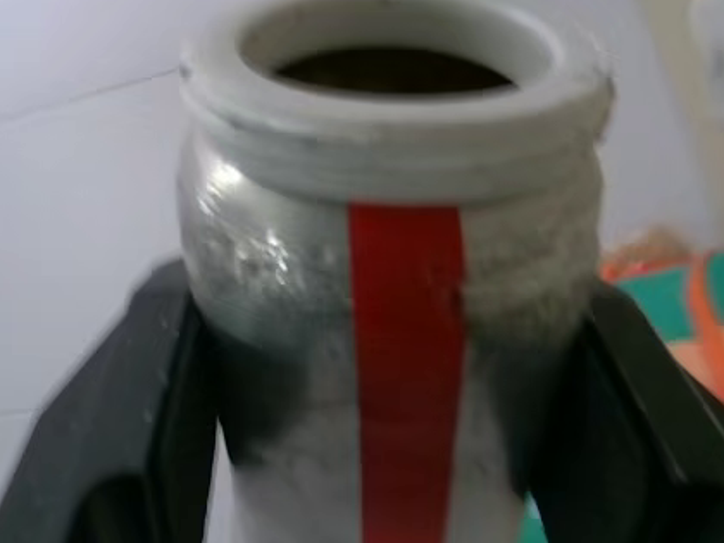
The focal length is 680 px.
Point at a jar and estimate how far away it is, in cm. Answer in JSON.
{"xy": [388, 207], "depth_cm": 5.8}
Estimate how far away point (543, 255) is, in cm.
6.1
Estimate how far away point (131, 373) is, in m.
0.064
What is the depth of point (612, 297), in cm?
7.7
